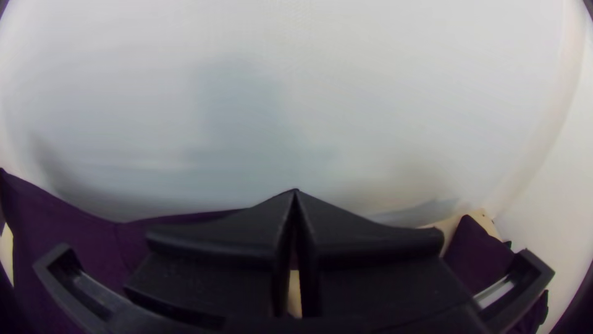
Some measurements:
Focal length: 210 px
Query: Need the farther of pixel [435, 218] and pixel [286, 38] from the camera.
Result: pixel [435, 218]
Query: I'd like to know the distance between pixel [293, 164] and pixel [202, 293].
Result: ~213 millimetres
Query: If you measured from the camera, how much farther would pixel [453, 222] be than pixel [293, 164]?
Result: ~63 millimetres
